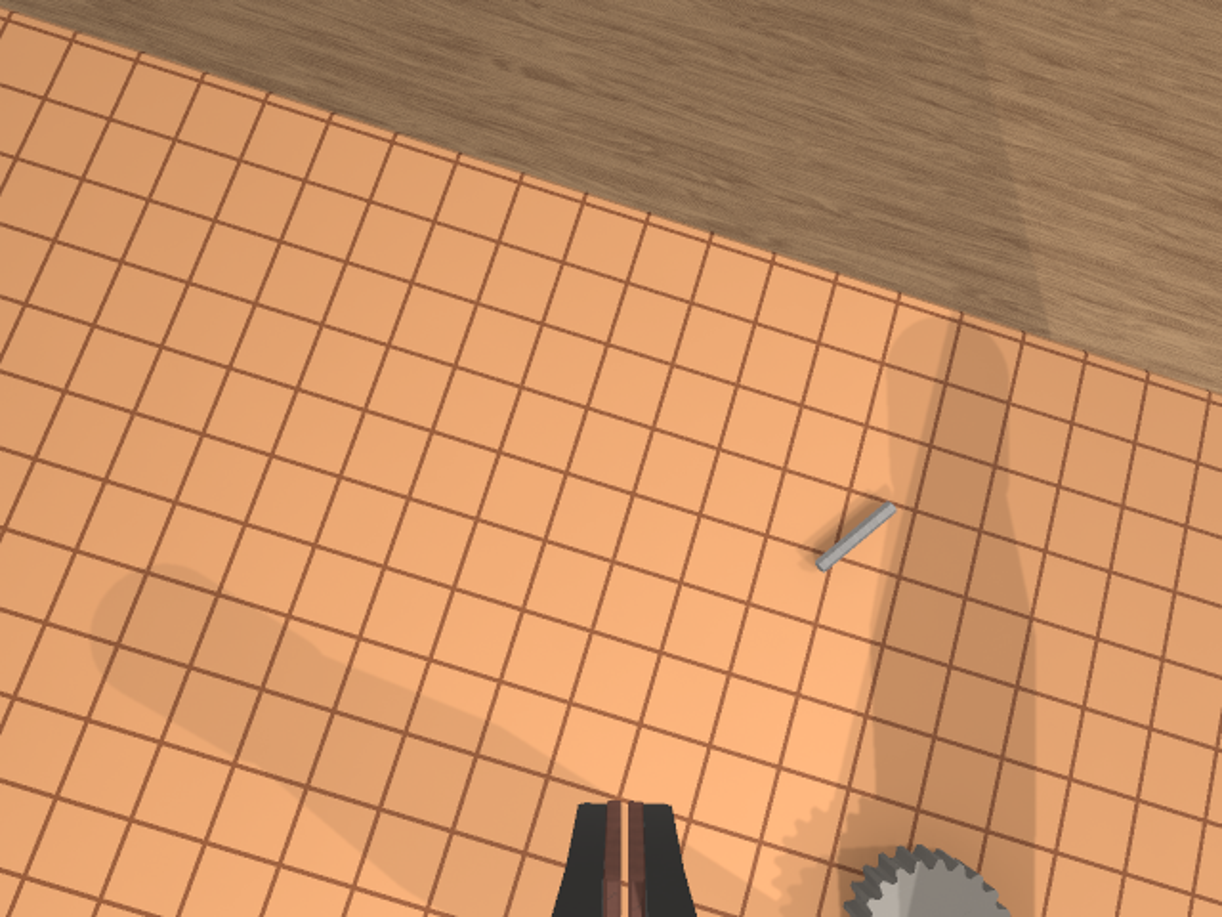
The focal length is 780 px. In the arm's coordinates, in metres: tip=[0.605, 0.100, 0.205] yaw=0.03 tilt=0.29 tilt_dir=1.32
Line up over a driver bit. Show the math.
Driver bit: pixel (856, 537)
Spot straight below the gripper: (593, 699)
Gap right in the image ≈ 0.086 m
Gap up in the image ≈ 0.050 m
Image right, in the arm's axes = (cos(yaw), sin(yaw)) = (cos(0.03), sin(0.03)) = (1.000, 0.030)
Image up, in the arm's axes = (-sin(yaw), cos(yaw)) = (-0.030, 1.000)
Move = gap right * image right + gap up * image up = 0.086 * (1.000, 0.030) + 0.050 * (-0.030, 1.000) = (0.084, 0.053) m
Goal = tip + move = (0.605, 0.100) + (0.084, 0.053) = (0.689, 0.153) m
Length of the move = sqrt(0.084^2 + 0.053^2) = 0.099 m
Lined up before the move (within 0.02 m)? 0.099 >= 0.02, so no
